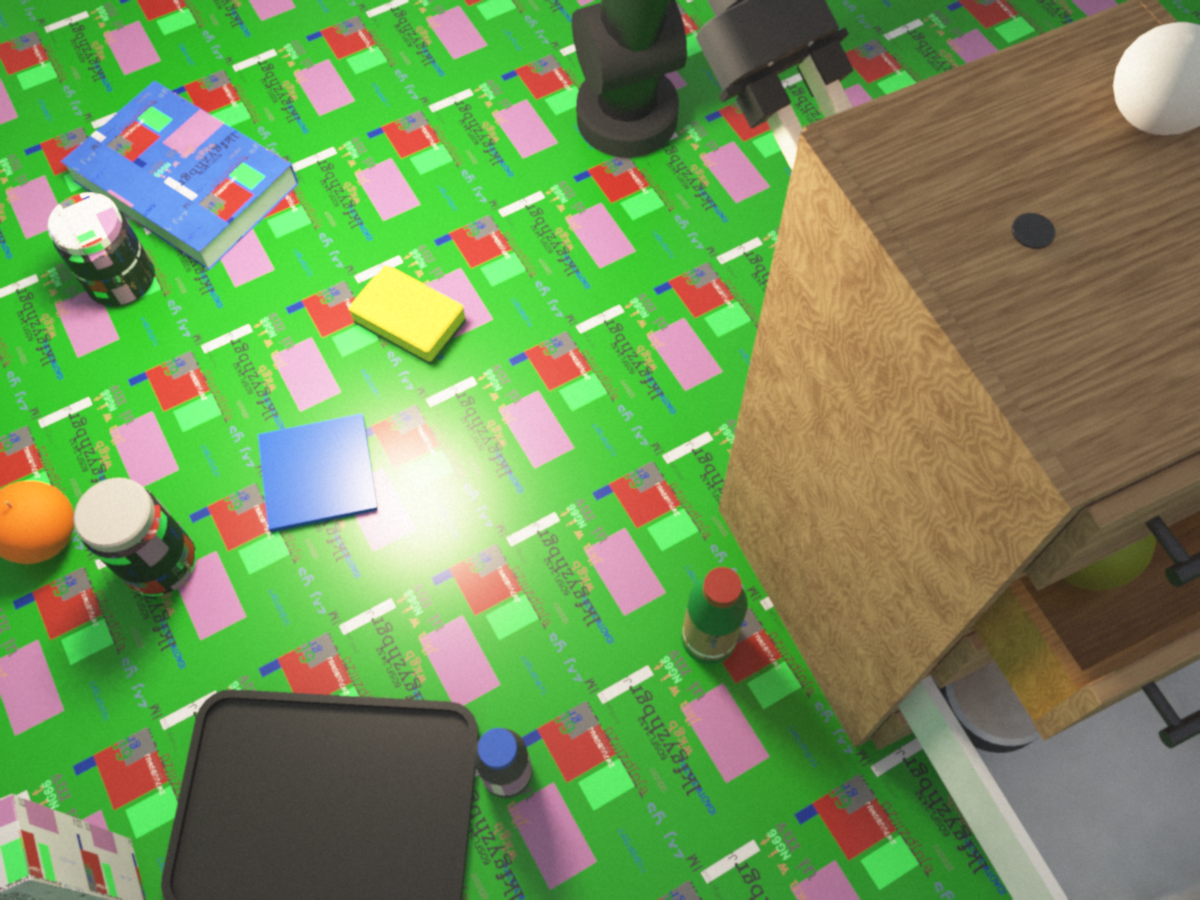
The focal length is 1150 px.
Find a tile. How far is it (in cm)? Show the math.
Position in the image: (317, 473)
Edge pixels: (263, 483), (370, 462)
Apparent span = sqrt((370 - 263)^2 + (483 - 462)^2) = 109 px
Real span: about 10.3 cm
Depth = focal length * real span / apparent span = 1150 * 10.3 / 109 = 108.7 cm
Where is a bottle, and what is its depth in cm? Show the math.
Position in the image: (503, 762)
Edge pixels: (477, 771), (528, 754)
Apparent span = sqrt((528 - 477)^2 + (771 - 754)^2) = 54 px
Real span: about 4.2 cm
Depth = focal length * real span / apparent span = 1150 * 4.2 / 54 = 89.4 cm
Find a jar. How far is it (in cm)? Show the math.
Position in the image: (101, 249)
Edge pixels: (68, 199), (135, 300)
Apparent span = sqrt((135 - 68)^2 + (300 - 199)^2) = 121 px
Real span: about 11.7 cm
Depth = focal length * real span / apparent span = 1150 * 11.7 / 121 = 111.2 cm
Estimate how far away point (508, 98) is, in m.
1.330
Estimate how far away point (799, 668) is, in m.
1.030
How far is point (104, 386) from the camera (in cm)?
116.3
